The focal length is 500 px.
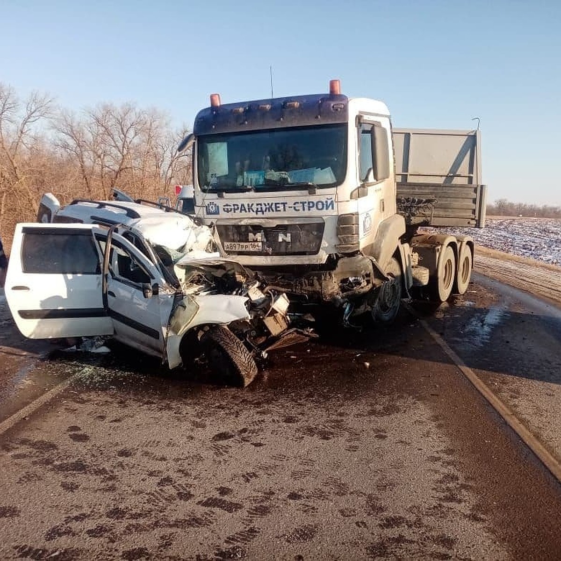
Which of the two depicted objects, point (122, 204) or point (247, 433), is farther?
point (122, 204)

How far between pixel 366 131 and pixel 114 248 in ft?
11.8

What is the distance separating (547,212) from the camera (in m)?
76.5

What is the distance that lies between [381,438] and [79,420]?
105 inches

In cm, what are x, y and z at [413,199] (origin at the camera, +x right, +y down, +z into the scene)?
(251, -152, 938)

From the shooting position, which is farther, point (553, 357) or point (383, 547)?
point (553, 357)

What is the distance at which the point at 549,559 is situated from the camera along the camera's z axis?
2646mm

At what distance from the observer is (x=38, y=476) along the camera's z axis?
351 centimetres

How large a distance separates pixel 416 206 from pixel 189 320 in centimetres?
577

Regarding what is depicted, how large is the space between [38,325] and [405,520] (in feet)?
15.8

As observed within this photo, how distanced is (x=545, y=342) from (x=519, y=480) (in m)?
4.03

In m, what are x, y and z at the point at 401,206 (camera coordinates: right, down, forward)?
(2.27, -1.38, 9.30)

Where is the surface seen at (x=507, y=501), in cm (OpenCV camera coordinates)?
(146, 142, 319)

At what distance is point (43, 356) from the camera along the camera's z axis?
20.7 feet

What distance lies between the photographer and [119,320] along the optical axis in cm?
595

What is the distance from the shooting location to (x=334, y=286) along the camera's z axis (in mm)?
6434

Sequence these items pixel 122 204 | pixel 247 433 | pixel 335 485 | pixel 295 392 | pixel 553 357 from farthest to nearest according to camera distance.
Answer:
pixel 122 204
pixel 553 357
pixel 295 392
pixel 247 433
pixel 335 485

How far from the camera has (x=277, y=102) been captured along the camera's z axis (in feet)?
21.7

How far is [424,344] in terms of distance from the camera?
6.81 meters

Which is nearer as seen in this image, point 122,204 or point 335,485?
point 335,485

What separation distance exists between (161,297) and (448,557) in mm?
3686

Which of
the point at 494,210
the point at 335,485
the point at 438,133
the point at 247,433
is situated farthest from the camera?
the point at 494,210

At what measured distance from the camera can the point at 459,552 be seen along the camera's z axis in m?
2.70
